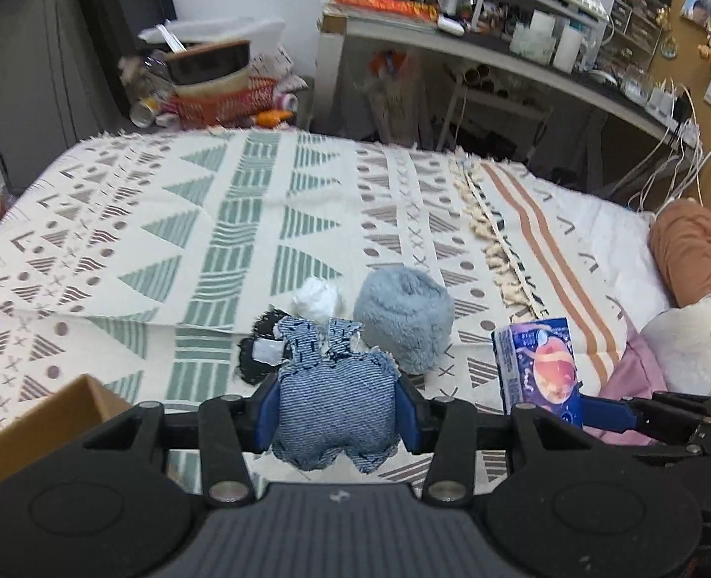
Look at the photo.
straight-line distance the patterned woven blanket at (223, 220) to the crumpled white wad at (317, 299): 188 millimeters.
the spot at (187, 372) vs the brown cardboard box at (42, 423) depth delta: 128 millimeters.
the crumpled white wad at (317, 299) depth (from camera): 330 millimeters.
